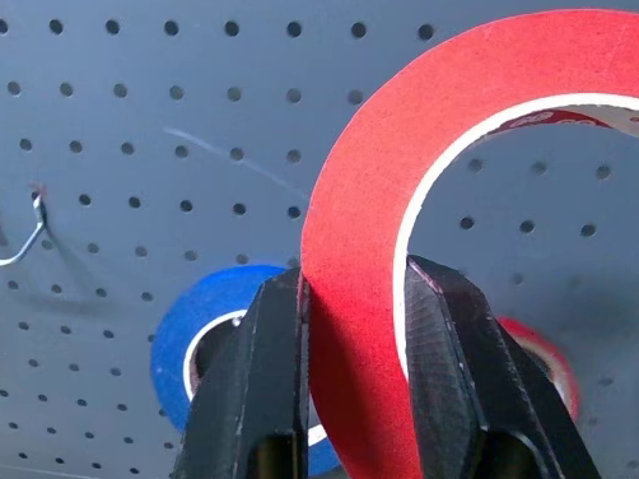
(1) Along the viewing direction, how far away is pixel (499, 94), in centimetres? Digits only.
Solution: 9.5
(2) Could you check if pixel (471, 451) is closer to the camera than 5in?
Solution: yes
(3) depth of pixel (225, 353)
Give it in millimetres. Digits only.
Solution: 74
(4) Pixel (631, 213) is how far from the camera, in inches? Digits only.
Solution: 8.1
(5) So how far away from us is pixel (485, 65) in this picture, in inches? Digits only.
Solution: 3.8
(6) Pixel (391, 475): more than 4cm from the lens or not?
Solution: yes
